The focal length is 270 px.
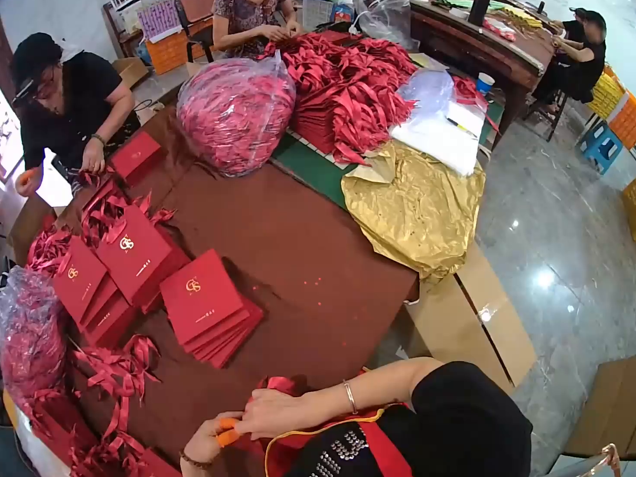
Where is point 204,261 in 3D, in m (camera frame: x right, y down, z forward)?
(-0.221, 0.045, 0.482)

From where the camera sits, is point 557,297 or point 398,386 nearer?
point 398,386

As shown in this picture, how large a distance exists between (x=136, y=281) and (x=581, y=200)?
2546 millimetres

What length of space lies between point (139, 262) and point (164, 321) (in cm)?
14.6

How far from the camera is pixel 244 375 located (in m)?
0.428

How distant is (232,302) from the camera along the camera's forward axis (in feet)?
1.425

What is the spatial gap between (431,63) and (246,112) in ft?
3.205

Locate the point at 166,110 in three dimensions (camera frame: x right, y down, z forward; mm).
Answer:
(-584, -485, 813)

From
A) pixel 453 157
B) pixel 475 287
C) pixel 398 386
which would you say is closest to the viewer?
pixel 398 386

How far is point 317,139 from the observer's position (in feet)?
2.106

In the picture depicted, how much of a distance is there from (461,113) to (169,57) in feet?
8.863

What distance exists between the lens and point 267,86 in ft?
1.795

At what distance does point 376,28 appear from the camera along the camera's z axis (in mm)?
954

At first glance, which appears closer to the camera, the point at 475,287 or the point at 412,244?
the point at 412,244

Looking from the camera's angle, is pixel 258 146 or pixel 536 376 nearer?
pixel 258 146

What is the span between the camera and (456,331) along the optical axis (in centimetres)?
70.5

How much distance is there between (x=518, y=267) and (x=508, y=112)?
2.586 ft

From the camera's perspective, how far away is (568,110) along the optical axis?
71.07 inches

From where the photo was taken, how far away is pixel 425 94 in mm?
725

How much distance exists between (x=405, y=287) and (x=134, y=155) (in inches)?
31.62

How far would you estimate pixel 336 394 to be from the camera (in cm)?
32.8

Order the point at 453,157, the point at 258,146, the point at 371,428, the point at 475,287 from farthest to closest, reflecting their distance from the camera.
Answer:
1. the point at 475,287
2. the point at 453,157
3. the point at 258,146
4. the point at 371,428

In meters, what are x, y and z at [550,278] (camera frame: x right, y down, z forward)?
(1.291, 0.227, 1.056)
